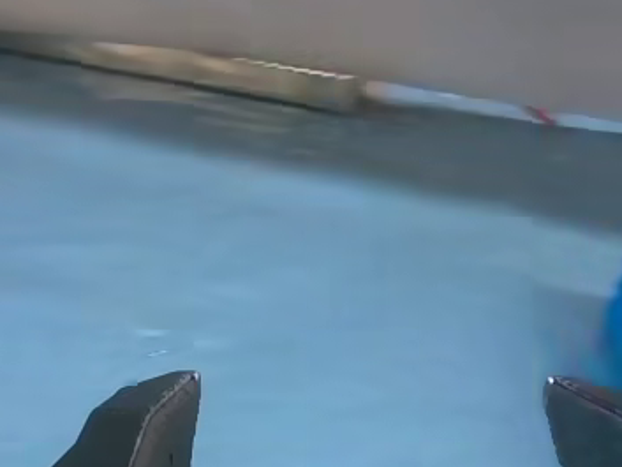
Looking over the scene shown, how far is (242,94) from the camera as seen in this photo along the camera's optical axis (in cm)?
61.0

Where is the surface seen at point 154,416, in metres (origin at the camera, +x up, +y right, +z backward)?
(-0.022, -0.019, -0.081)

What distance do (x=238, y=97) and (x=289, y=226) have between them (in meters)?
0.254

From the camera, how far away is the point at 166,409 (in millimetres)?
84

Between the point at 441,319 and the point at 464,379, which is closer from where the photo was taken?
the point at 464,379

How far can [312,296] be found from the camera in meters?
0.323

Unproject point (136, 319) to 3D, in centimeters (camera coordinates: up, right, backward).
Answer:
(-3.6, -7.2, -28.6)

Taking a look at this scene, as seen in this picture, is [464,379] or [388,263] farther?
[388,263]

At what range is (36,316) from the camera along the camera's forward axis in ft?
0.914

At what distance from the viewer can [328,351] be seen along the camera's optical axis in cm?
28.3

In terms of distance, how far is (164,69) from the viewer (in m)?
0.616

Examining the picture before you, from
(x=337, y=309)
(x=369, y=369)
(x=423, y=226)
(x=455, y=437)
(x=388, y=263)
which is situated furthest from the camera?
(x=423, y=226)

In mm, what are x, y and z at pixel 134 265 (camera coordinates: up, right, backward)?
(-16, -83, -327)

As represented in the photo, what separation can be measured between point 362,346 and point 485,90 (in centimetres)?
39.8

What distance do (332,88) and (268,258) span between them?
28.1cm

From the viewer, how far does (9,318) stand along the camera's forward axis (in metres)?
0.275

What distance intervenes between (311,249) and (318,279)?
0.032 meters

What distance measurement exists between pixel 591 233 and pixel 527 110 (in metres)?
0.236

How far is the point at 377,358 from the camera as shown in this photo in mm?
282

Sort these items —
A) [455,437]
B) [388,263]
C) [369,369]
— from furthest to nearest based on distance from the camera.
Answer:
[388,263], [369,369], [455,437]

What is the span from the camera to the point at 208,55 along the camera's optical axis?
2.026 ft

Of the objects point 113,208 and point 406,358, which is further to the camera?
point 113,208

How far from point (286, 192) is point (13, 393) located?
0.759 feet
